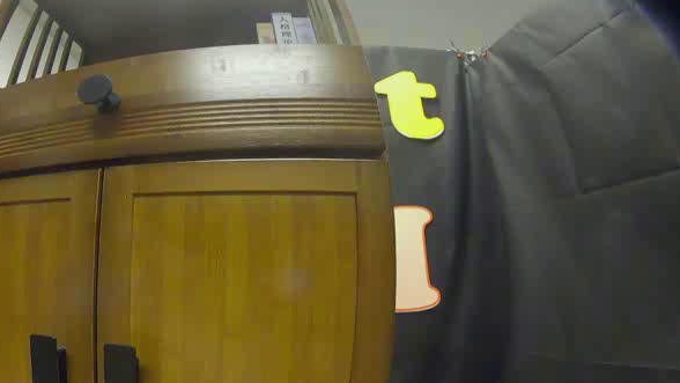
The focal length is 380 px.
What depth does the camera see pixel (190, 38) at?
Along the camera's viewing axis, pixel (190, 38) is 792 millimeters out.
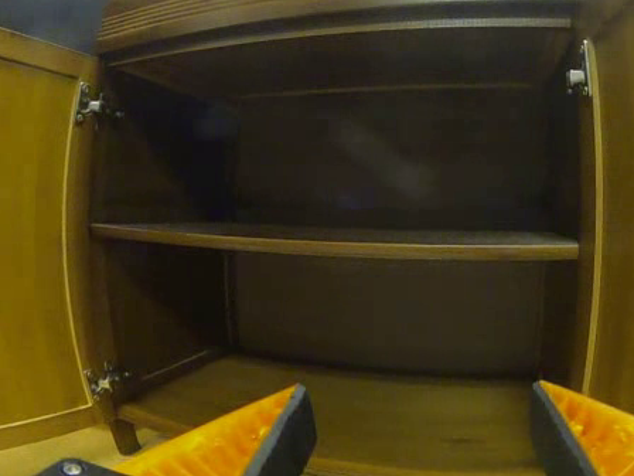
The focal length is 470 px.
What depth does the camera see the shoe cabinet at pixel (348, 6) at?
Along the camera's viewing axis, the shoe cabinet at pixel (348, 6) is 346 millimeters out.
